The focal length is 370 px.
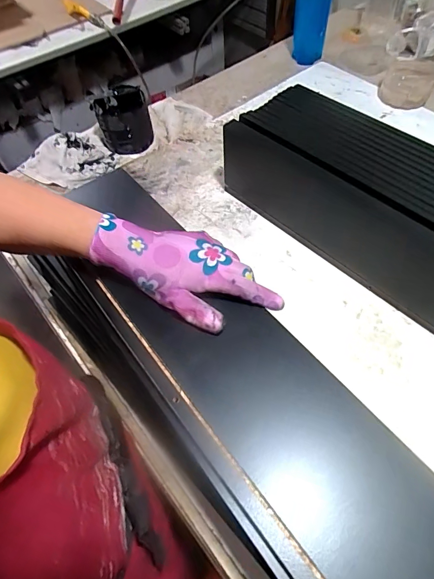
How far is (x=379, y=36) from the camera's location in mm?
1030

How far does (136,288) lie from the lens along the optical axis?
39.4cm

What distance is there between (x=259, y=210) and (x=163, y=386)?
42.2cm

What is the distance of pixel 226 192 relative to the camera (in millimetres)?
708

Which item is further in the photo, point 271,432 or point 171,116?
point 171,116

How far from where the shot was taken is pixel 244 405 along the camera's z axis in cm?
32.7

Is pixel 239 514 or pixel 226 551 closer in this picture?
pixel 239 514

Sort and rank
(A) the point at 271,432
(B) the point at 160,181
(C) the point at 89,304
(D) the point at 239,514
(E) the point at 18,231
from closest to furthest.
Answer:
(D) the point at 239,514 → (A) the point at 271,432 → (E) the point at 18,231 → (C) the point at 89,304 → (B) the point at 160,181

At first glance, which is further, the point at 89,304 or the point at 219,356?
the point at 89,304

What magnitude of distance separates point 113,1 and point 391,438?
185.0 cm

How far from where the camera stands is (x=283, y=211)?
67.4cm

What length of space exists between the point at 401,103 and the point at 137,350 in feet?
2.769

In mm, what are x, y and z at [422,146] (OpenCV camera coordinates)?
(299, -208, 540)

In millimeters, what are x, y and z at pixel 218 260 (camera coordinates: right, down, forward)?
(1, -30, 378)

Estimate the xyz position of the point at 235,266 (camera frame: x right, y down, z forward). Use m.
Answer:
(0.020, -0.024, 0.387)

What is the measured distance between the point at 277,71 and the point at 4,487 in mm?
1136

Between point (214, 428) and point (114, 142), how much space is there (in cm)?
64.1

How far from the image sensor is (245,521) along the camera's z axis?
0.281 metres

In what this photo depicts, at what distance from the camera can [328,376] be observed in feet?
1.096

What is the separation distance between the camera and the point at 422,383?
47.6cm

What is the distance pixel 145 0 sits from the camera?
5.038 ft

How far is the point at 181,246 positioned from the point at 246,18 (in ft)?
7.129

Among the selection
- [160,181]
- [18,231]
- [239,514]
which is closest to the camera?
[239,514]
